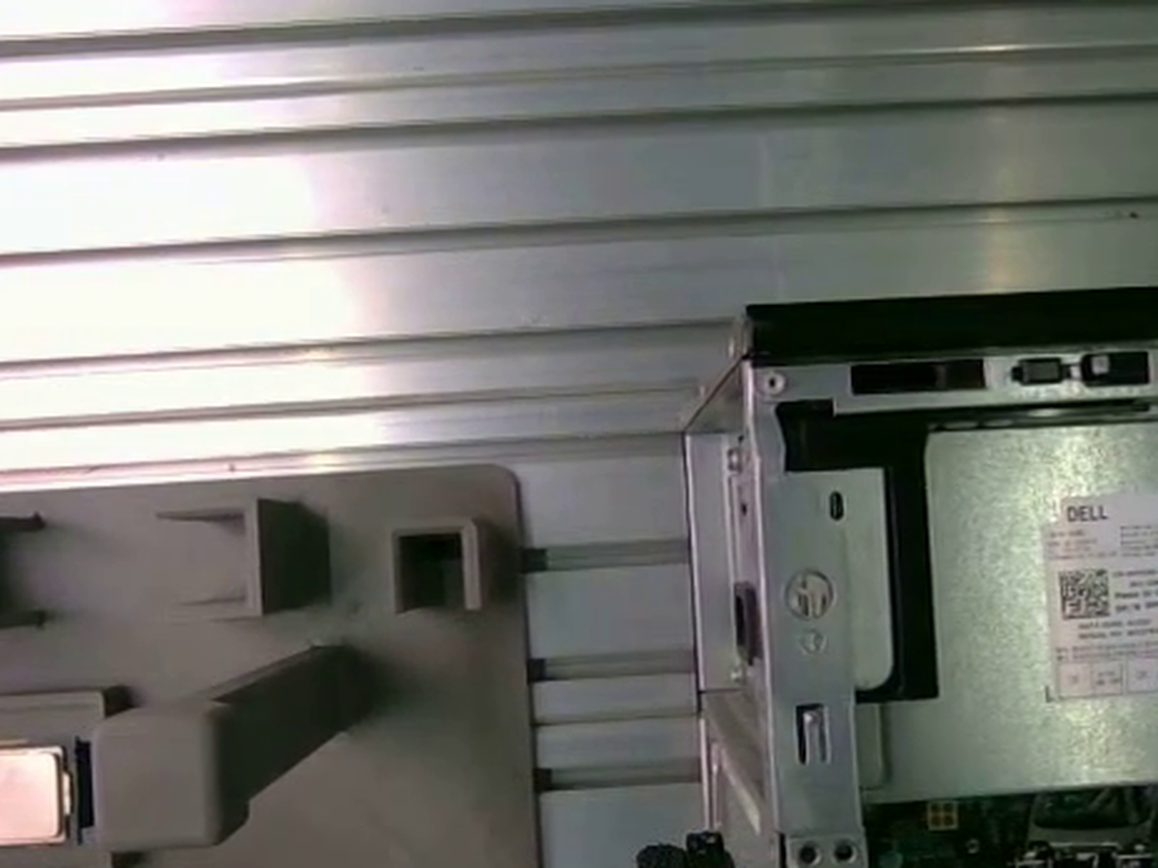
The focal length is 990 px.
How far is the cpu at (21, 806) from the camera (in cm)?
33.7
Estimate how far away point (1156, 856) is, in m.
0.342
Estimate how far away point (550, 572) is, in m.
0.361
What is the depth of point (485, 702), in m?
0.354
